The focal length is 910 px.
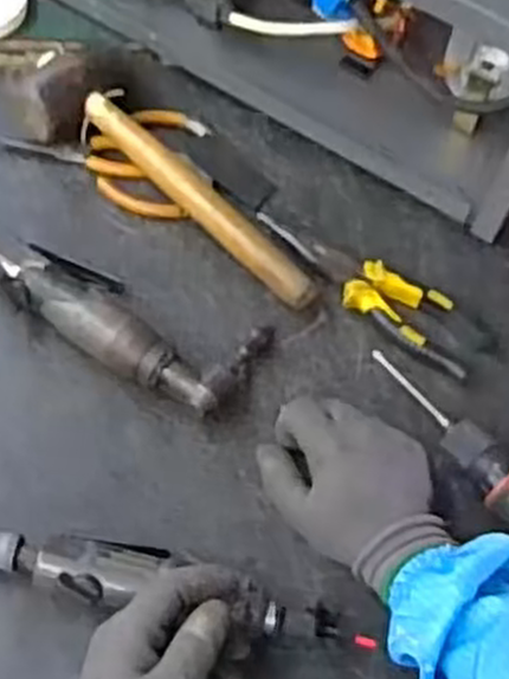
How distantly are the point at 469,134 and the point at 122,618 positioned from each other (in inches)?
20.34

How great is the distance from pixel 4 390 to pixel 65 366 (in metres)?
0.048

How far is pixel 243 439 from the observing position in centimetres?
64.8

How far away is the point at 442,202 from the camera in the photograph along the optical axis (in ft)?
2.509

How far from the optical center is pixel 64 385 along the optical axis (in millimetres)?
662

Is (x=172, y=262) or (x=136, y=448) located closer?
(x=136, y=448)

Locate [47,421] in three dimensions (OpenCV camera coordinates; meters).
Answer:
(-0.149, 0.060, 0.648)

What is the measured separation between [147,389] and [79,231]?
15.9cm

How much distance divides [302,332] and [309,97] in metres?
0.232

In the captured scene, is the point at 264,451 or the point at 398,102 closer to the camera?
the point at 264,451

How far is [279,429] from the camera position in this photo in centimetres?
63.0

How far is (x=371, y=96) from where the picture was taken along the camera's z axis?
835 mm

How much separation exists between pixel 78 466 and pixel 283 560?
0.160 metres

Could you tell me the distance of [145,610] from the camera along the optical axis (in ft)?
1.632

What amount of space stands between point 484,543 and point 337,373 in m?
0.204

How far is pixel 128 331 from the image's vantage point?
25.56 inches

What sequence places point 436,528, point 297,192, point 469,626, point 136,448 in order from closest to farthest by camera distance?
point 469,626 < point 436,528 < point 136,448 < point 297,192

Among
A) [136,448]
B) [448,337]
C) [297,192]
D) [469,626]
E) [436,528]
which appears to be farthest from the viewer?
[297,192]

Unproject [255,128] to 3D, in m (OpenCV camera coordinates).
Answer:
(-0.001, -0.173, 0.813)

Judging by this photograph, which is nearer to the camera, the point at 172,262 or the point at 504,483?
the point at 504,483

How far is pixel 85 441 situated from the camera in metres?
0.646

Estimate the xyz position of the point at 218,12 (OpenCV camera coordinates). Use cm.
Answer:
(-3.2, -26.0, 80.0)

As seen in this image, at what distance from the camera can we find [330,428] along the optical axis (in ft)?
1.962
